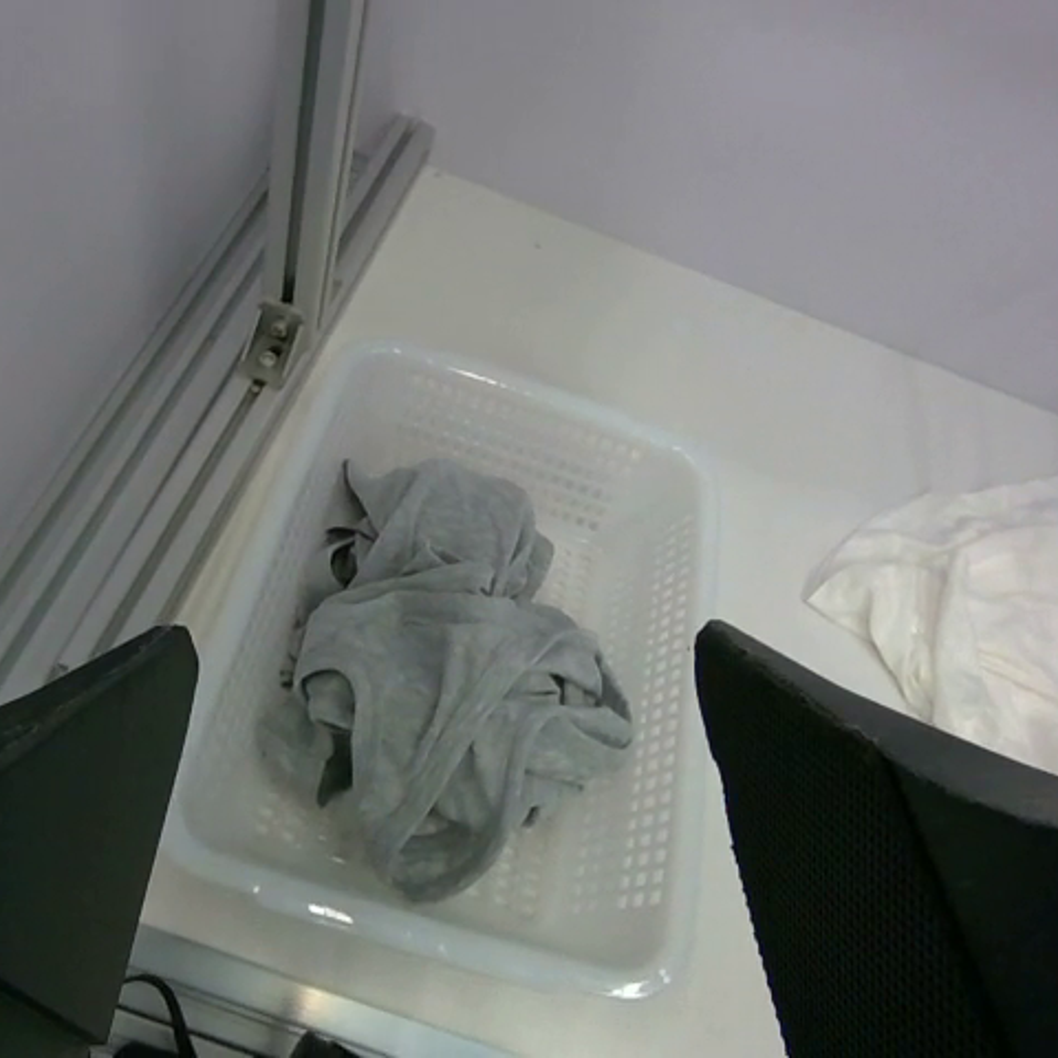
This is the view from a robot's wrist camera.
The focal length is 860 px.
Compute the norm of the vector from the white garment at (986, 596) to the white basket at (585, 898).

44.8 cm

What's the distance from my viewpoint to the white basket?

47.6 cm

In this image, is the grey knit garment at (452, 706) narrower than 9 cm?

No

